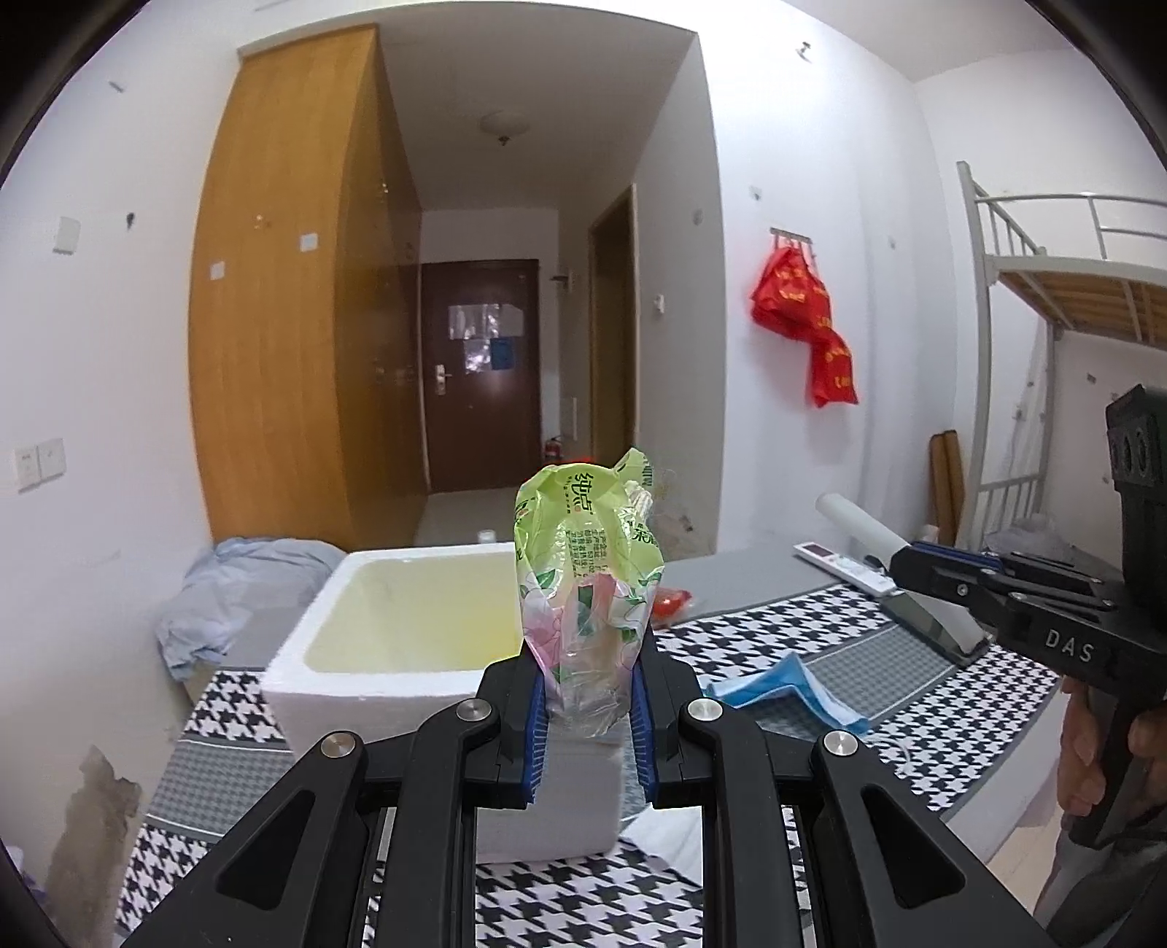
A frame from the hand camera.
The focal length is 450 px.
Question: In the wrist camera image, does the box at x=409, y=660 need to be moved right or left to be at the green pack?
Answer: right

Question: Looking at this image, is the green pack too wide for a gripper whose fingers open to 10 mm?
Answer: yes

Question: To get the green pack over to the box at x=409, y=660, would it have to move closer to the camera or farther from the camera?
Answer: farther

